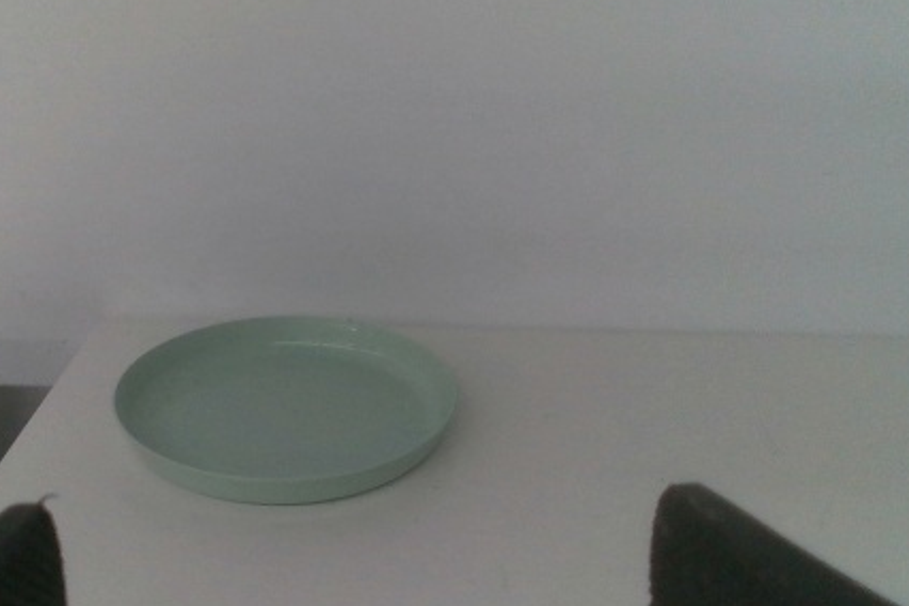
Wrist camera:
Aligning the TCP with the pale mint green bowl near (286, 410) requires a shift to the left.
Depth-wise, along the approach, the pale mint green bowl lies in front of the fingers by 385 mm.
